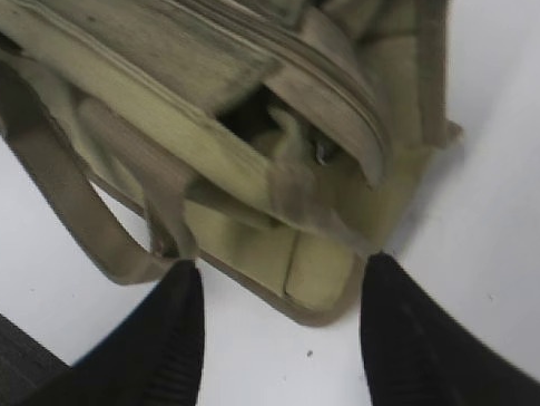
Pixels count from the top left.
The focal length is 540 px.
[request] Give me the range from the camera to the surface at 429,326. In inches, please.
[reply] 3.5 in
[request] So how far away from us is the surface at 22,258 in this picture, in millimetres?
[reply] 374 mm
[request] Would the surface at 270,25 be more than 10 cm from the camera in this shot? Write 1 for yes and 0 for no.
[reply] 1
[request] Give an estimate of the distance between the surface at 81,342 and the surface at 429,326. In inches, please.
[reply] 11.8 in
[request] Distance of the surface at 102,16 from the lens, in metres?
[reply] 0.184 m
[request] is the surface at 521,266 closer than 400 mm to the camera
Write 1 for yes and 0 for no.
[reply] 1
